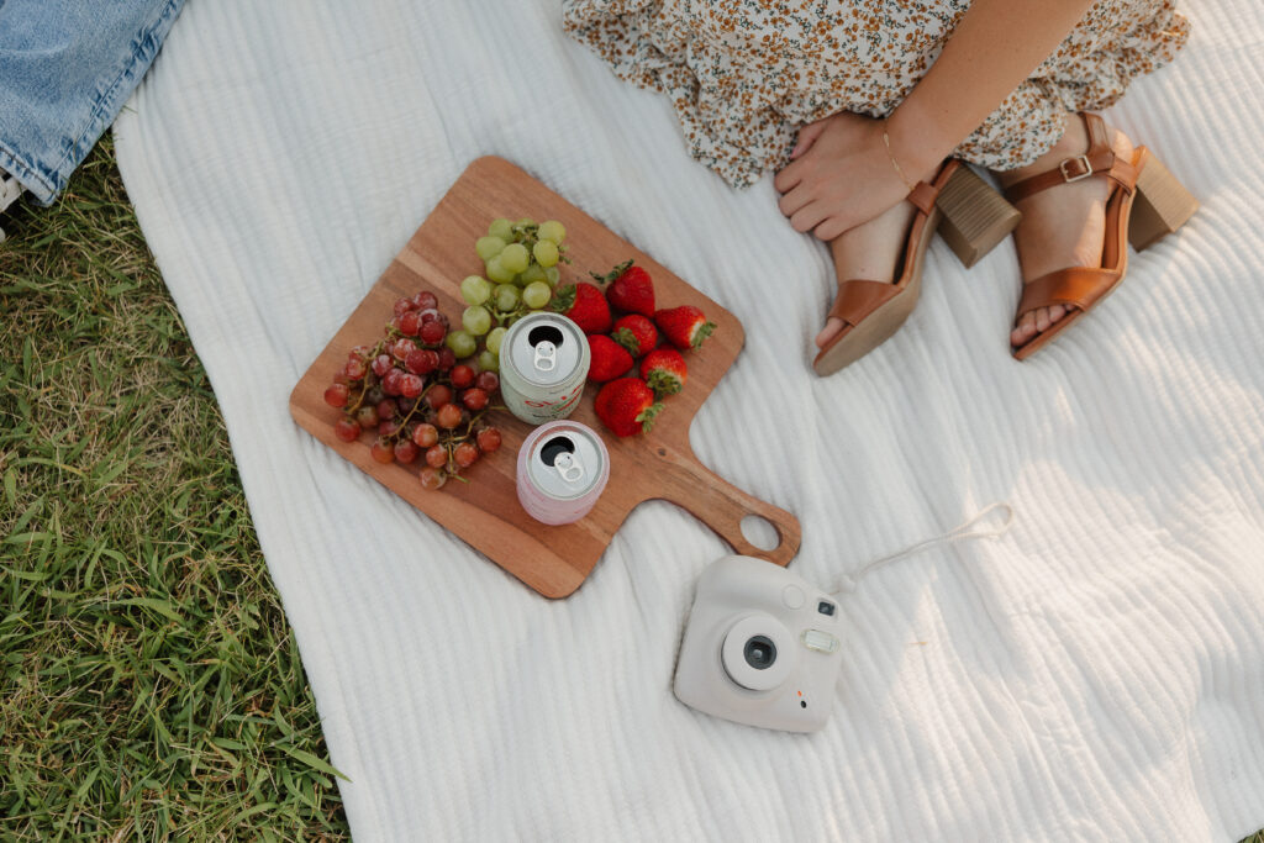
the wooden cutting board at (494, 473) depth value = 74.0 centimeters.
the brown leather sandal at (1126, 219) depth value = 82.0 centimeters.
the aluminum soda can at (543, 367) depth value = 64.6 centimeters.
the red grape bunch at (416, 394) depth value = 71.0 centimeters.
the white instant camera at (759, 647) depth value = 67.5 centimeters.
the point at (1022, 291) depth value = 84.6 centimeters.
